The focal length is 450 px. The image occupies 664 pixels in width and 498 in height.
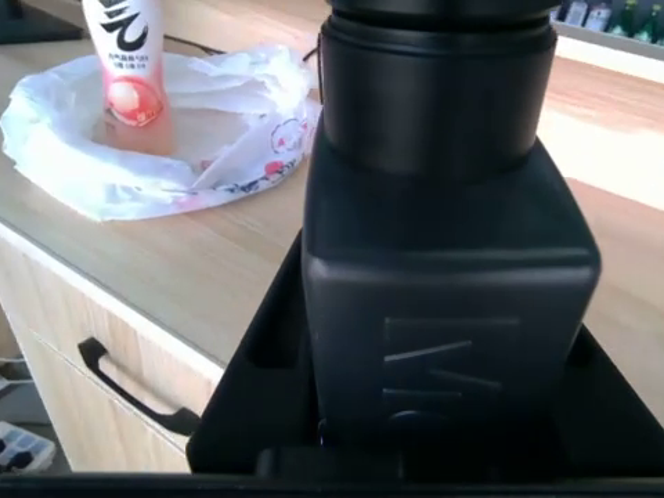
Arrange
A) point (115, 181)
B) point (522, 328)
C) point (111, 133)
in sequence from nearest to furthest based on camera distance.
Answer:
point (522, 328), point (115, 181), point (111, 133)

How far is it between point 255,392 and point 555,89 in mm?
606

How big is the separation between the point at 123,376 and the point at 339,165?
391 mm

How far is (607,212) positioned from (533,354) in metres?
0.581

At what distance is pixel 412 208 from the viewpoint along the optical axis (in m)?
0.061

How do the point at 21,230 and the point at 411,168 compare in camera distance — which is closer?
the point at 411,168

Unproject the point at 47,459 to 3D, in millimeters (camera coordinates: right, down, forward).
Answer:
(-695, 519, 1157)

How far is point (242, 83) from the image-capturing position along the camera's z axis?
596 millimetres

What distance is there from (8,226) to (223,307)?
19.9 cm

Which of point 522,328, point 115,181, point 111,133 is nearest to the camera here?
point 522,328

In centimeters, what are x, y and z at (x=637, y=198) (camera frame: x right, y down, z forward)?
(40.5, -6.7, 56.1)

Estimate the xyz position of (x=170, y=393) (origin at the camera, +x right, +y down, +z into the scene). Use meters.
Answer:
(-0.124, 0.113, 0.359)

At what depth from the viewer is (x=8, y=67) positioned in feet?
2.216

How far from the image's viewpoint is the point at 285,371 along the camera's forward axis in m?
0.078

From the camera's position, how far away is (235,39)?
0.795 m

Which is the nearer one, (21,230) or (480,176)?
(480,176)

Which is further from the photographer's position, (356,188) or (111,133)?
(111,133)

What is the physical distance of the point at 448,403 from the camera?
68 millimetres

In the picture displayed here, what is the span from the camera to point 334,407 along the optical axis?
71 mm

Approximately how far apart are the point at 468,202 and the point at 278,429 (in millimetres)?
44

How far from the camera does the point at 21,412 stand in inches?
50.59

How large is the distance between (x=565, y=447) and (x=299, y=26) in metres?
0.757

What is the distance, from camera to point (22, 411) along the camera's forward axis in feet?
4.228
